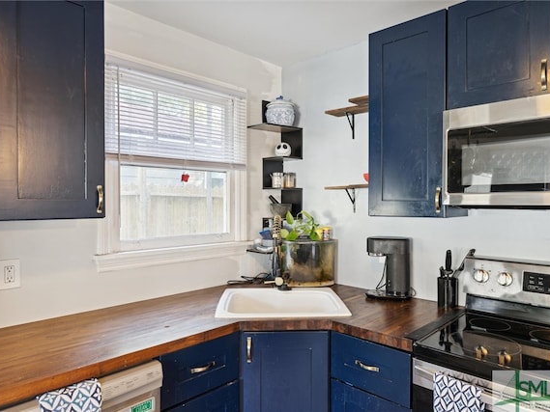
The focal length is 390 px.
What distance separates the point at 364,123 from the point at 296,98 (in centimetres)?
57

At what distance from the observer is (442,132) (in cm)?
165

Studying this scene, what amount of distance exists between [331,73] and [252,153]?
2.31ft

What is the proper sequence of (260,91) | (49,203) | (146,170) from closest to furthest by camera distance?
(49,203) → (146,170) → (260,91)

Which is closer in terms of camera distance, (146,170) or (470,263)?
(470,263)

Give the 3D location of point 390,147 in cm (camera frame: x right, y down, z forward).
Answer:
(56, -28, 184)

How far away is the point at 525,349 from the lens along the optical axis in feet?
4.40

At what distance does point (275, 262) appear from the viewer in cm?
229

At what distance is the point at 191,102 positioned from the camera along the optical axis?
223 centimetres

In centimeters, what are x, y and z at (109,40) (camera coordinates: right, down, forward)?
(-78, -79, 185)

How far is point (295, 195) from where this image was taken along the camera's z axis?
259cm

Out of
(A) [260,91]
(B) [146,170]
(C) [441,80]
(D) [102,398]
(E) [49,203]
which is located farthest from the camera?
(A) [260,91]

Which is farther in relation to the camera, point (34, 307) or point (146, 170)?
point (146, 170)

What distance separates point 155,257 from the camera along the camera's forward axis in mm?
2016

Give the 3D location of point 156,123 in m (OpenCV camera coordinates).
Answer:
(-0.63, -0.44, 2.06)

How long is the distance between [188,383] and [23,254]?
0.86 m

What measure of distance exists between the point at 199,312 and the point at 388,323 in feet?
2.72

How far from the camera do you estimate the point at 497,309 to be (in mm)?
1657

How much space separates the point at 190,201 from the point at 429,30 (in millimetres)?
1503

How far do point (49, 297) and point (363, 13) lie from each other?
6.43ft

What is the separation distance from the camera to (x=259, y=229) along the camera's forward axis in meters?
2.57

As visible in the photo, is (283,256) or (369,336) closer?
(369,336)

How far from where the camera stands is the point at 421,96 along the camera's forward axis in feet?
5.67
